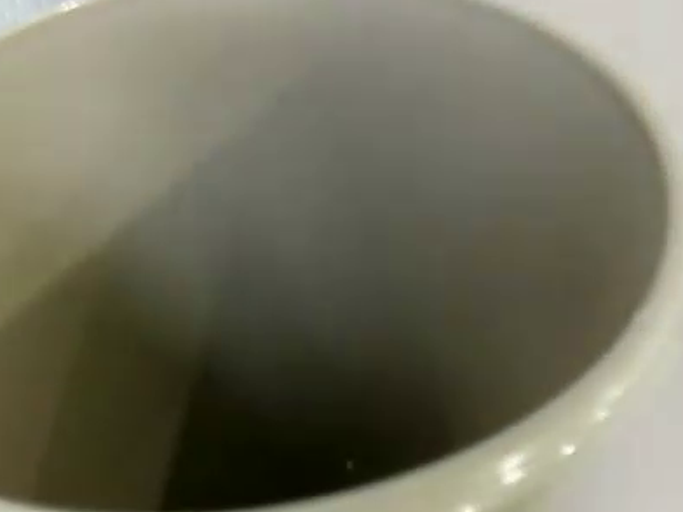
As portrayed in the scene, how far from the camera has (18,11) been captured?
0.317 m

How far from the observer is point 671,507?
30.0cm

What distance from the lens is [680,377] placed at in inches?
11.88

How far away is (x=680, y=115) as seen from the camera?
1.009 feet

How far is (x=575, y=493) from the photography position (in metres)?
0.301
